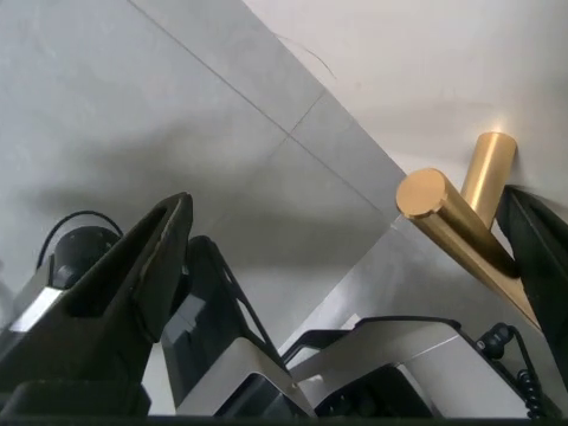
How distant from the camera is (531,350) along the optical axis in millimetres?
618

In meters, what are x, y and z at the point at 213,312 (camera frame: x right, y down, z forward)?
(-0.103, 0.149, 0.591)

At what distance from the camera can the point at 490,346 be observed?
649mm

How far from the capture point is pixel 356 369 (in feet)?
2.28

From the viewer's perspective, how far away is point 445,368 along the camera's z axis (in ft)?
1.94

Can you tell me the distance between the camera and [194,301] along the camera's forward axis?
24.42 inches

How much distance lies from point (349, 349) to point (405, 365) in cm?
11.6

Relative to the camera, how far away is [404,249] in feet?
2.86

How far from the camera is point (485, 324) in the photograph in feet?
2.25

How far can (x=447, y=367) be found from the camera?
592mm

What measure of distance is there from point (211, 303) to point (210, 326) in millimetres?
33

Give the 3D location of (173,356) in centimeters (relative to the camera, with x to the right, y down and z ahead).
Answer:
(-16.7, 22.0, 61.0)
